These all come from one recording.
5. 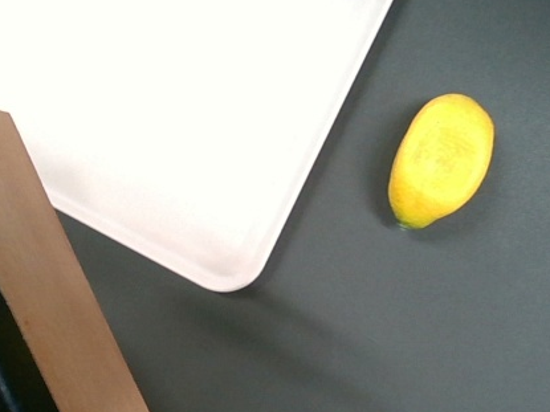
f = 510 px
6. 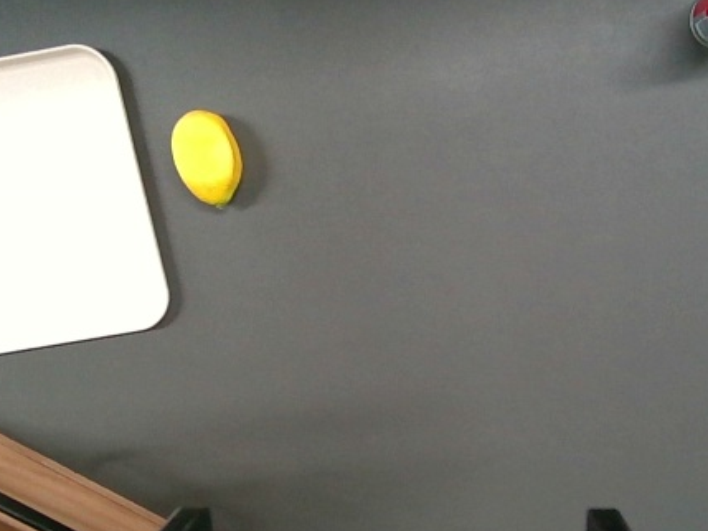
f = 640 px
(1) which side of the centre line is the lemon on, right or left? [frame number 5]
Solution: Right.
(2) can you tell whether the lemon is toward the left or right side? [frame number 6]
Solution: Left.
